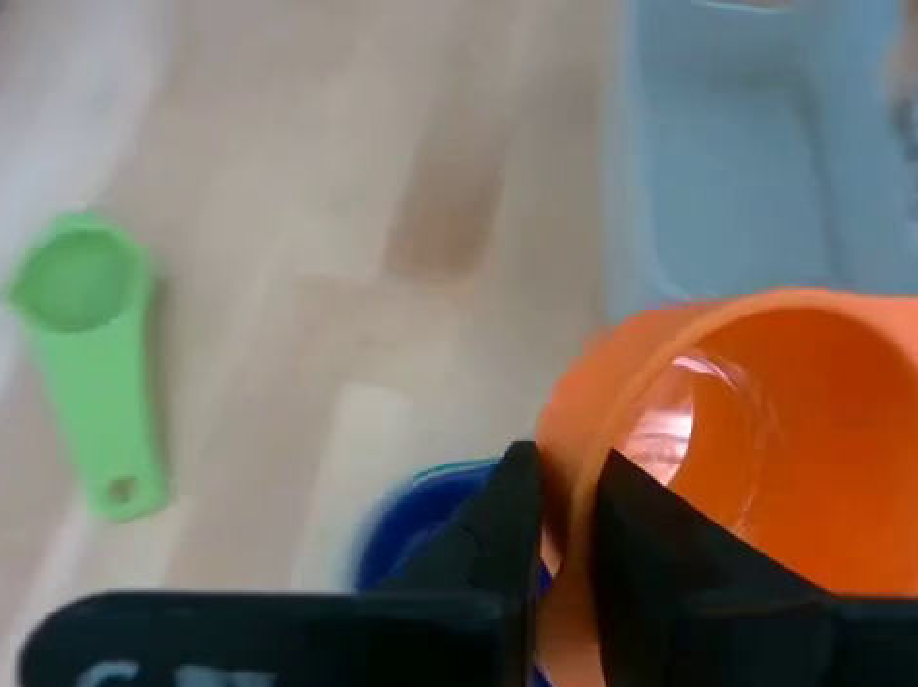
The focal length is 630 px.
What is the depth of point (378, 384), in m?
0.284
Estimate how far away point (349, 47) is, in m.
0.352
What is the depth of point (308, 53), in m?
0.347
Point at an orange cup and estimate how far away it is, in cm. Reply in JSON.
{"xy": [897, 399], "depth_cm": 11.0}
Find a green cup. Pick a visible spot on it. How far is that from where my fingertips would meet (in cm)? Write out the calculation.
Where the fingertips would meet: pixel (553, 464), depth ≈ 11.0 cm
Green cup: pixel (78, 291), depth ≈ 27.3 cm
Ahead = object depth − fingertip depth = 27.3 − 11.0 = 16.3 cm
Right of the fingertips ≈ -19.3 cm
Down from the fingertips ≈ -4.7 cm
Distance = √(ahead² + right² + down²) = √(16.3² + (-19.3)² + (-4.7)²) = 25.7 cm
